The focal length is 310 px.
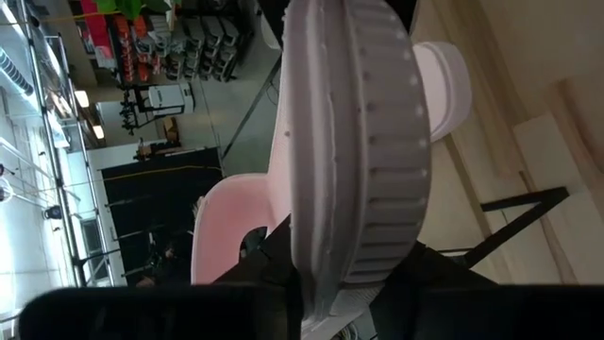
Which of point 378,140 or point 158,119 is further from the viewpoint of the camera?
point 158,119

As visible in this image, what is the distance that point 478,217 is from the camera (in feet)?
0.84

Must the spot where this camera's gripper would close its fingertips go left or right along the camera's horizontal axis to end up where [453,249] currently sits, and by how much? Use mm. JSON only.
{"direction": "right", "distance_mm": 129}

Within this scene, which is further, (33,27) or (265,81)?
(33,27)

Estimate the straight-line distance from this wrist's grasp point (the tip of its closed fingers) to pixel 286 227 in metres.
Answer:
0.03

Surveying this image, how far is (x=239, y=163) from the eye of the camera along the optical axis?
12.892 ft

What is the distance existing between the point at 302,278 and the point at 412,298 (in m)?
0.02

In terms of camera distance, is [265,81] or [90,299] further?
[265,81]

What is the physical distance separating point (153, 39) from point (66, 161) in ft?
8.46

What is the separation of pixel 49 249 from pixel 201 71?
2.84m

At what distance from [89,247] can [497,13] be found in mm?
4138

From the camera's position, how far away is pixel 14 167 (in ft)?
11.79

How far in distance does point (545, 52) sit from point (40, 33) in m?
5.93

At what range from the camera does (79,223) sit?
3555 millimetres

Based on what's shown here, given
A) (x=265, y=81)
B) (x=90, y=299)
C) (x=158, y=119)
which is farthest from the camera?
(x=158, y=119)

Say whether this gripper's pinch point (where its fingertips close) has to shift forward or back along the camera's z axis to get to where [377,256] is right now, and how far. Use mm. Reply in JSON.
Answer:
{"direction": "back", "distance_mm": 43}

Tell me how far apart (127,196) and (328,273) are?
424.2cm

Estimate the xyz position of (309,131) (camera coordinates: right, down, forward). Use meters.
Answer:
(0.001, -0.008, 0.063)

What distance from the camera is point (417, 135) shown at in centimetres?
6.2

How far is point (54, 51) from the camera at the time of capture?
4322mm

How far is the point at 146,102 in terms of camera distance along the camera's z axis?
4.66 m

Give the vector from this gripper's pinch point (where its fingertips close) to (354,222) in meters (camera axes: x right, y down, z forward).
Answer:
(0.000, -0.009, -0.046)

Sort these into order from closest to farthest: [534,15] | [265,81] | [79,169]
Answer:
[534,15] → [265,81] → [79,169]

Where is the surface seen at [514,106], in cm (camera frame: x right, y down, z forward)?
(24.0, -7.6, 34.4)

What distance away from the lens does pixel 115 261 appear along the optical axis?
10.530 ft

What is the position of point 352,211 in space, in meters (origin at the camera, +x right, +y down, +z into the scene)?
(0.010, 0.008, 0.063)

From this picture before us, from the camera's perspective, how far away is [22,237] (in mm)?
3372
